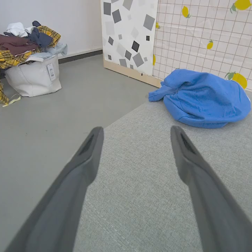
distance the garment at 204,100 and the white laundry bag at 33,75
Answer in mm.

1144 millimeters

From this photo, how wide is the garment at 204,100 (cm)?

10.4 centimeters

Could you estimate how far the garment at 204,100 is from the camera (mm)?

326 millimeters

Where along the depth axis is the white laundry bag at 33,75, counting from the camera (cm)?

112.3 centimeters

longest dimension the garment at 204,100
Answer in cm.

18.0 centimeters

